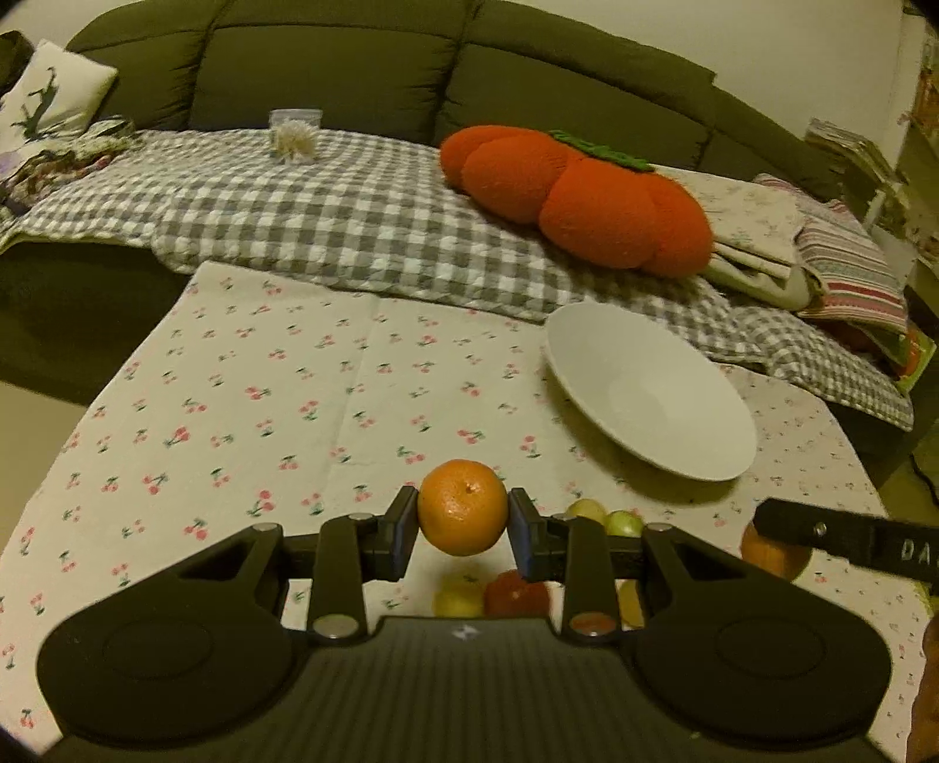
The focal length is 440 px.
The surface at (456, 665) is 150 millimeters above the table.
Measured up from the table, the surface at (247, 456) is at 0 millimeters.
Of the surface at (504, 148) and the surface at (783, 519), the surface at (783, 519) is lower.
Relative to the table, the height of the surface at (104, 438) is 0 millimeters.
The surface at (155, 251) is 22 millimeters above the table.
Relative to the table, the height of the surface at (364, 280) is 16 millimeters.
